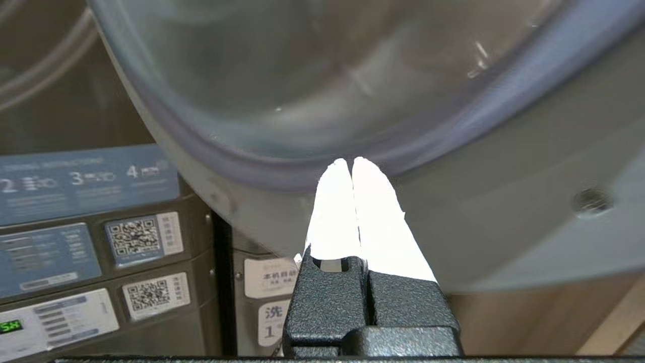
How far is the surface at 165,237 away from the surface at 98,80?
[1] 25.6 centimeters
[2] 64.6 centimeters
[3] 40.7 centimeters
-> 1
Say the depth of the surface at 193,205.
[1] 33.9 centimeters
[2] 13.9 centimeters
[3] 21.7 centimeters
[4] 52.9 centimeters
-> 4
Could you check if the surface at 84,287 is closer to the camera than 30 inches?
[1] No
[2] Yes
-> 2
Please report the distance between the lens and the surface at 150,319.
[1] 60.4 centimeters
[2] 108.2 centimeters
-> 1
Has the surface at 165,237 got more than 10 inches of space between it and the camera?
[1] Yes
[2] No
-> 1
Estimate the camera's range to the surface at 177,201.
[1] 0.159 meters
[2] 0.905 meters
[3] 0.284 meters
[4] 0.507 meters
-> 4
